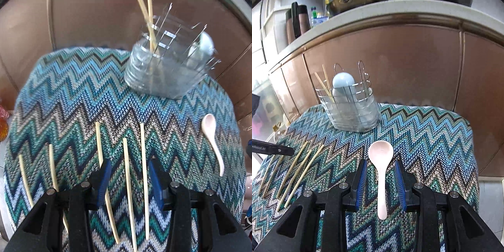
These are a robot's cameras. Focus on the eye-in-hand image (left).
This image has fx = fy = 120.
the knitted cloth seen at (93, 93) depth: 199 mm
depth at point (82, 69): 217 mm
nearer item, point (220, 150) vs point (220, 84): point (220, 150)
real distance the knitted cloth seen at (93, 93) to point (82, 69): 71 mm
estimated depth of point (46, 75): 189 mm
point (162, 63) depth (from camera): 148 mm
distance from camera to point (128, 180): 153 mm
